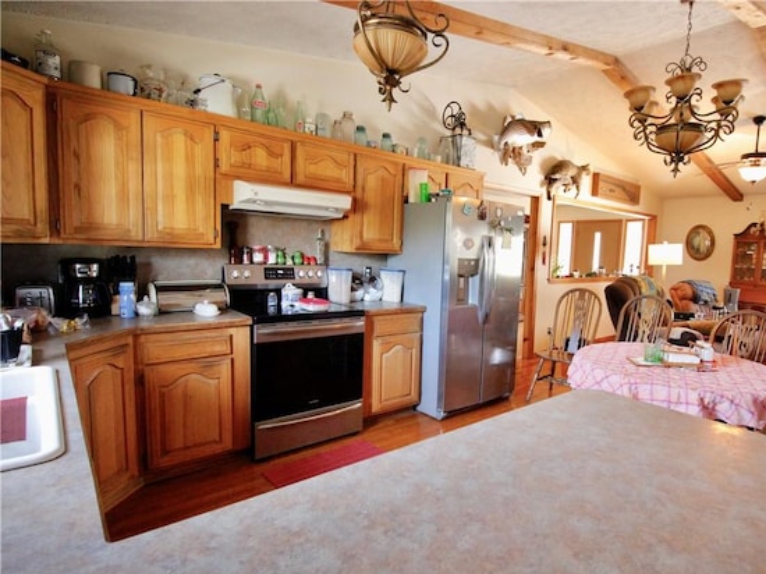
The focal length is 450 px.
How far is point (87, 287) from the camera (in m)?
2.40
